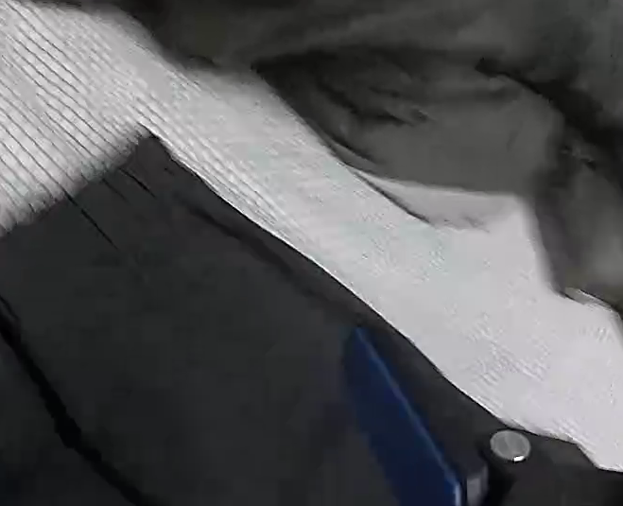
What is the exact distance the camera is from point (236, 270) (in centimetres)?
27.6

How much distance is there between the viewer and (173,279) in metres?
0.25

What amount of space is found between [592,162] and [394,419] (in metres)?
0.63

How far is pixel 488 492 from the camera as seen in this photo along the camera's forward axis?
82 millimetres

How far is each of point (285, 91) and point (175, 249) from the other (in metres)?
0.19

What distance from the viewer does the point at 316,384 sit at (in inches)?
10.56

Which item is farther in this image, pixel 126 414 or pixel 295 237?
pixel 295 237

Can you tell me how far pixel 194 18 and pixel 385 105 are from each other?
0.481 ft

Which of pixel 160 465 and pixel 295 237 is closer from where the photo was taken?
pixel 160 465

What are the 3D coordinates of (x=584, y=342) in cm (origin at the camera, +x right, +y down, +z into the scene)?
(27.7, 9.3, 52.9)

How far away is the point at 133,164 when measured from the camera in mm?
274

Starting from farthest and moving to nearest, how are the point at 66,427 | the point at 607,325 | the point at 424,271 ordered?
the point at 607,325 → the point at 424,271 → the point at 66,427

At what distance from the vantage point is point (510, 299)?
18.70 inches

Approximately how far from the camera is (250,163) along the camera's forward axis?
1.121ft

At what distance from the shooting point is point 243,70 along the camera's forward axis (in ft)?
1.29

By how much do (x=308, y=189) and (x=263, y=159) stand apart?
0.04 metres

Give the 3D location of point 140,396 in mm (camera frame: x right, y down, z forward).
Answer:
(-62, 56, 209)

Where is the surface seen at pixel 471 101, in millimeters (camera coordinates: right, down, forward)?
(127, -110, 426)

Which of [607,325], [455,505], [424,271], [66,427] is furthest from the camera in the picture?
[607,325]

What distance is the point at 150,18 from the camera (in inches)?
13.51

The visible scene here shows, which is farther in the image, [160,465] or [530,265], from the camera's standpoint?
[530,265]

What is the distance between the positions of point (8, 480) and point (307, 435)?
130mm

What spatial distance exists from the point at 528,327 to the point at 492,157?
0.14m
